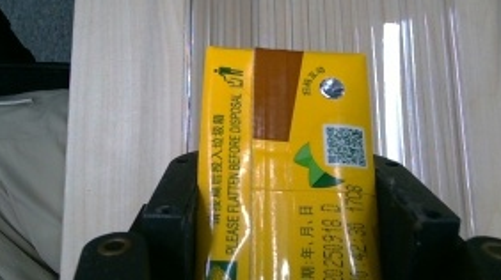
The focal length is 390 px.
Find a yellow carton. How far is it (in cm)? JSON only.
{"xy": [288, 277], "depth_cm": 6.8}
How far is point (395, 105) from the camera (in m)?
0.231
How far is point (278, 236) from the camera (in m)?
0.069
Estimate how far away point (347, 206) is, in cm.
7.1
